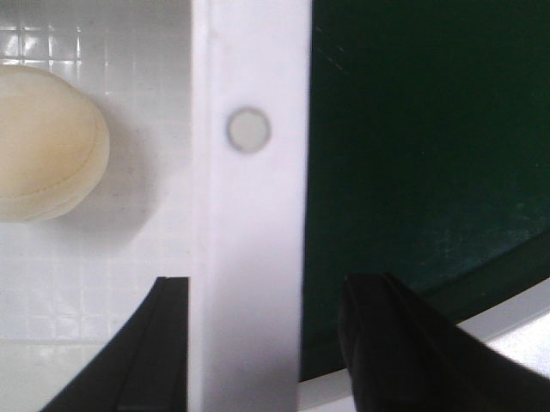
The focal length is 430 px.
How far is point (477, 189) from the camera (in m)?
0.28
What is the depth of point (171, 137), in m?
0.28
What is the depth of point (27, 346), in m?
0.29
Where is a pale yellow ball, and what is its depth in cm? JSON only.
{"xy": [46, 146], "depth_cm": 21.1}
